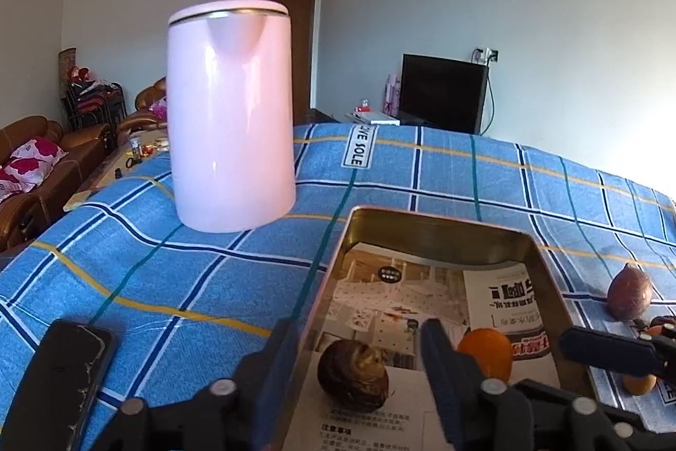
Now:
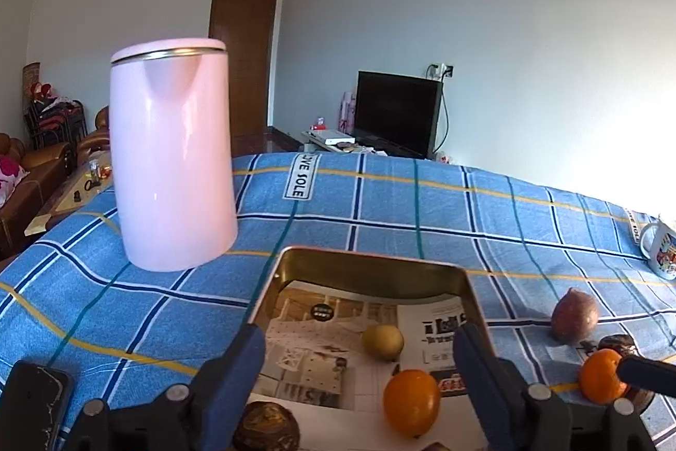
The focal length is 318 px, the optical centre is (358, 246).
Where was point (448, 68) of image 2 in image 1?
[493, 53]
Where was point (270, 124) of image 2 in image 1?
[312, 106]
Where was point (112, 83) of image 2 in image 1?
[170, 44]
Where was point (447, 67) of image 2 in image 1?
[492, 51]
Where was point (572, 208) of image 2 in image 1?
[621, 192]
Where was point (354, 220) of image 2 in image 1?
[414, 189]
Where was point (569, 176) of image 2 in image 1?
[613, 166]
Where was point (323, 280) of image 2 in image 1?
[389, 243]
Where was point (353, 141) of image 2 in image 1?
[398, 123]
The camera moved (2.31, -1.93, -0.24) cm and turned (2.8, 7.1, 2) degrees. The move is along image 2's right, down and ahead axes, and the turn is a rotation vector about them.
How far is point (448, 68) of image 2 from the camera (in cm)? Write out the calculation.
Match in image 1: (493, 53)
Lens distortion: too large to triangulate
Depth ≈ 154.2 cm
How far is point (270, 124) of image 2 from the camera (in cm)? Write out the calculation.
Match in image 1: (312, 106)
Lens distortion: too large to triangulate
Depth ≈ 414.1 cm
